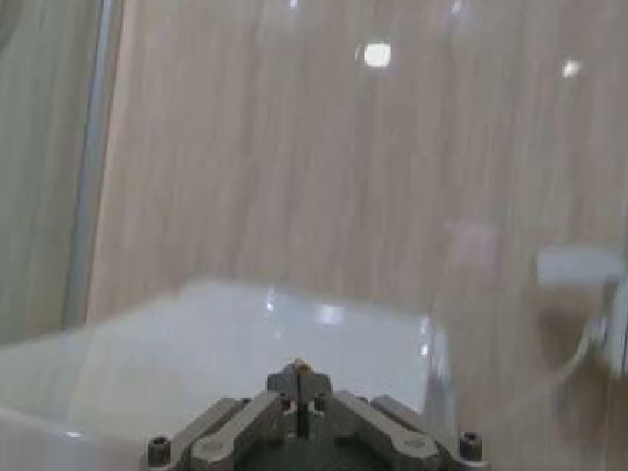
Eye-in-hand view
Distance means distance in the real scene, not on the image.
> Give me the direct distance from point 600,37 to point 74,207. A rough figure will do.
42 inches
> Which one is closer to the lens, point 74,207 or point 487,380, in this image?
point 487,380
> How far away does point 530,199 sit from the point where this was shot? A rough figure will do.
33 inches
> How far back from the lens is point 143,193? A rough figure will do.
40 inches
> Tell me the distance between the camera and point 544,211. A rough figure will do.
33 inches
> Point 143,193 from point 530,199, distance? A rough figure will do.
31 inches
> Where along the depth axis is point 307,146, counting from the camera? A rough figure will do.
38 inches
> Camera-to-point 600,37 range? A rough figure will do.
33 inches
